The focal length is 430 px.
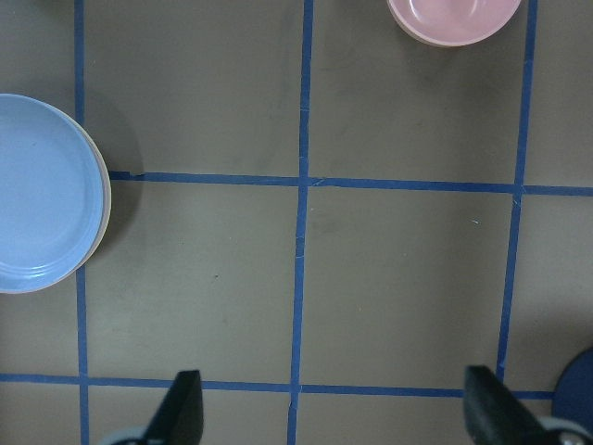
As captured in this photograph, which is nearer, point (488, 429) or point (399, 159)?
point (488, 429)

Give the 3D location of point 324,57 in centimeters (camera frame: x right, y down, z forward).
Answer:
(2.9, -18.0, 46.7)

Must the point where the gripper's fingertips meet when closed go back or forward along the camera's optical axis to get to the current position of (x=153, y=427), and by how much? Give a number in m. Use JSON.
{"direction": "back", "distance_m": 0.049}

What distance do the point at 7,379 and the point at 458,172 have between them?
0.57m

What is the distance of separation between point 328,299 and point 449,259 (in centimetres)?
14.6

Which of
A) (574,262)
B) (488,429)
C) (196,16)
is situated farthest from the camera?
(574,262)

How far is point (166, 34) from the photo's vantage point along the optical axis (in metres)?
0.46

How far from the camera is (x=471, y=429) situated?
141mm

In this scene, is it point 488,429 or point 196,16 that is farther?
point 196,16

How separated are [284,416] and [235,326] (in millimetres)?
123

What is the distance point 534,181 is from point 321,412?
360 mm

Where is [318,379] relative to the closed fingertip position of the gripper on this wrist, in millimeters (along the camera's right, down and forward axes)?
(12, 124, 342)

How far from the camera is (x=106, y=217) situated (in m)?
0.45

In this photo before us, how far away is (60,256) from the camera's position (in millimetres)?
479

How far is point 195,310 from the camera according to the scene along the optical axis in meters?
0.49

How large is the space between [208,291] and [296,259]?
0.353 ft

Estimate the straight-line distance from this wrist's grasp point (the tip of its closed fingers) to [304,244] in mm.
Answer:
330

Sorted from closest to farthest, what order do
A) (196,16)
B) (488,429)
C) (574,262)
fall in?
(488,429)
(196,16)
(574,262)

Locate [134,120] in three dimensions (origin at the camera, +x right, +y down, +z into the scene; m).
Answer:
(-0.180, -0.114, 0.475)

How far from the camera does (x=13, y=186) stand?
479 millimetres

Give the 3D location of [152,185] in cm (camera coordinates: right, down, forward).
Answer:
(-16.3, -4.3, 48.2)

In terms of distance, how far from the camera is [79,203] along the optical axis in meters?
0.48

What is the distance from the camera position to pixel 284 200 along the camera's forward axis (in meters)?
0.48

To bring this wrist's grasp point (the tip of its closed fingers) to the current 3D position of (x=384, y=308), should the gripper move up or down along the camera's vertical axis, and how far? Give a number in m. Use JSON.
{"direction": "down", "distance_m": 0.039}

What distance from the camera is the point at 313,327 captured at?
49.6cm

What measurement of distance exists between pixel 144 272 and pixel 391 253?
0.28 metres
